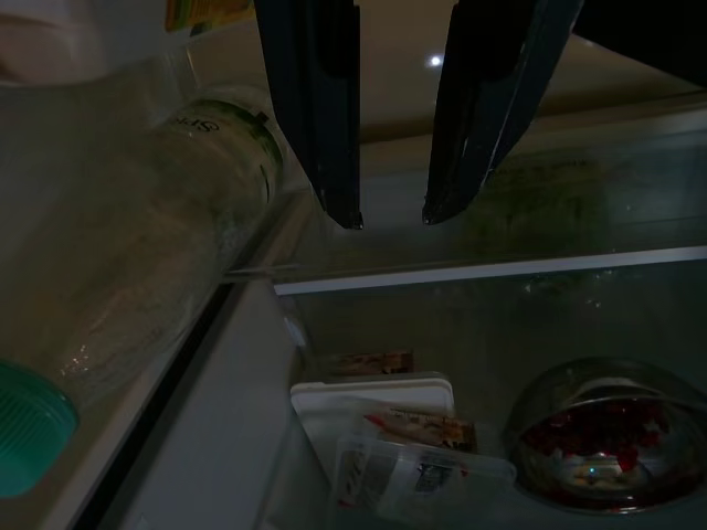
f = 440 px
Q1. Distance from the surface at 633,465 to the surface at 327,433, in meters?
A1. 0.282

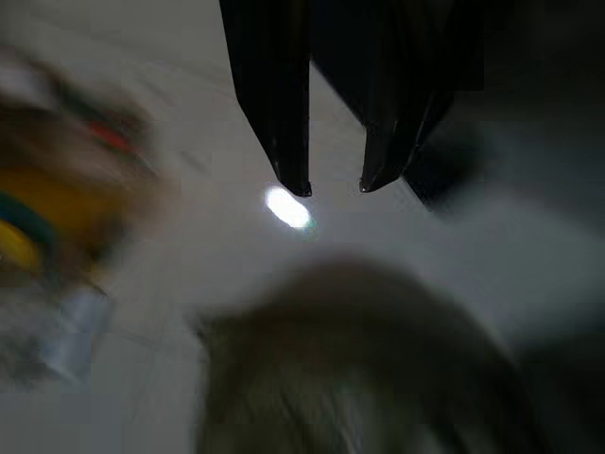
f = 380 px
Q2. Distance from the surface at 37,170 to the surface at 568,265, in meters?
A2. 1.247

